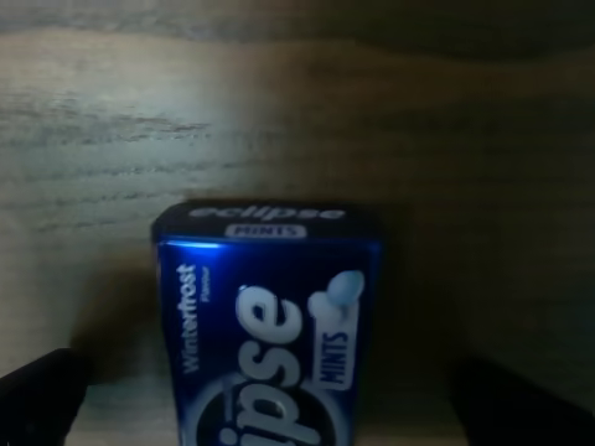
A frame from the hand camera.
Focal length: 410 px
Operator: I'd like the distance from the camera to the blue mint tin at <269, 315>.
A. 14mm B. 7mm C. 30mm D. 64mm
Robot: D. 64mm
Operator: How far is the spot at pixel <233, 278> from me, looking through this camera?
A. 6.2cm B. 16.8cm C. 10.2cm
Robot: A. 6.2cm
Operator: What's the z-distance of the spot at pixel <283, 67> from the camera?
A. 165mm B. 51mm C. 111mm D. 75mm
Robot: D. 75mm
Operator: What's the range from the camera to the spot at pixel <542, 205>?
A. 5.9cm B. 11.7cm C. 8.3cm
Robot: C. 8.3cm
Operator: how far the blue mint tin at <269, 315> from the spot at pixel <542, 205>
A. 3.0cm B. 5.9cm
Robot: B. 5.9cm
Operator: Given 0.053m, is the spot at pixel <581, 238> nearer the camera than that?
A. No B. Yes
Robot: A. No
